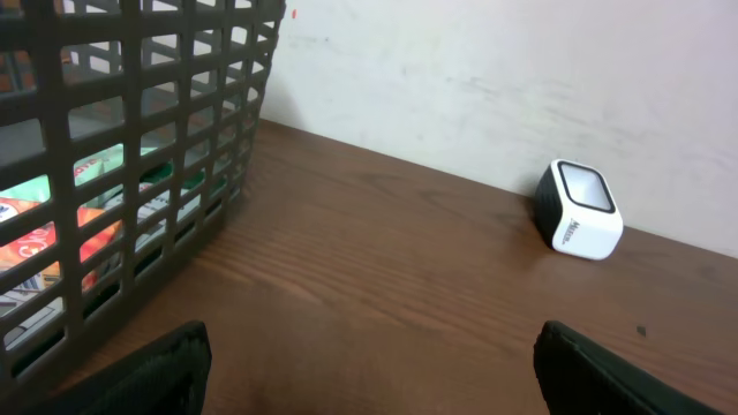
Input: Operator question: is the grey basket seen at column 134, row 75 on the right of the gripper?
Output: no
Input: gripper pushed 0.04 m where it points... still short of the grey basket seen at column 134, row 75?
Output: yes
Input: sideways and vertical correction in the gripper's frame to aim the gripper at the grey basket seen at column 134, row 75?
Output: left 0.104 m and up 0.053 m
